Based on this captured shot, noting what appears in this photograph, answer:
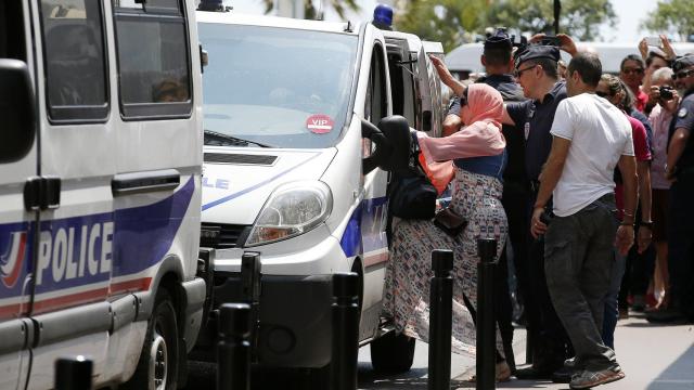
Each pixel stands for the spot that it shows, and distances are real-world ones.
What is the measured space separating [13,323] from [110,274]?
5.46 ft

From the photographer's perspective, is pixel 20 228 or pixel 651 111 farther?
pixel 651 111

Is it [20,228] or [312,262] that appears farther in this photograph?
[312,262]

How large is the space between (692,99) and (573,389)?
7517 mm

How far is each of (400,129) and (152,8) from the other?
3.31m

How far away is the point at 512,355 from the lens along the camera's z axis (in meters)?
18.2

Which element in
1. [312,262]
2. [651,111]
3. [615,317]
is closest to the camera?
[312,262]

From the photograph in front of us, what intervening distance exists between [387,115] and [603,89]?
142 inches

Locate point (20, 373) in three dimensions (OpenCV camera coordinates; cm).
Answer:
(-117, 64, 1001)

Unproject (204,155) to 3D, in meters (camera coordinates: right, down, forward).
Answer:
(-0.79, -0.22, 15.57)

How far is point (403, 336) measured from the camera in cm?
1880

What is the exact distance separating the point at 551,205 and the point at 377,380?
5.49 ft

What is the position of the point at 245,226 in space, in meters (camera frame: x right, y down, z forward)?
(-0.54, 0.17, 14.92)

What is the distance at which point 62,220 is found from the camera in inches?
419

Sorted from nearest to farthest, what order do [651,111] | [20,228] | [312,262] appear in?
[20,228]
[312,262]
[651,111]

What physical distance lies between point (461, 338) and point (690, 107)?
23.5 feet

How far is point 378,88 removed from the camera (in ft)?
57.6

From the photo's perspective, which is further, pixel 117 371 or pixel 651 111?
pixel 651 111

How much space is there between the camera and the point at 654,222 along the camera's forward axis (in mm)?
26100

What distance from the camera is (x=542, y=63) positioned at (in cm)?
1797

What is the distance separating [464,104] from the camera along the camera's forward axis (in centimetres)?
1769

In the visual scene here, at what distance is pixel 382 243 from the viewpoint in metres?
17.0

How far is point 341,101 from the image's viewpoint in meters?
16.3
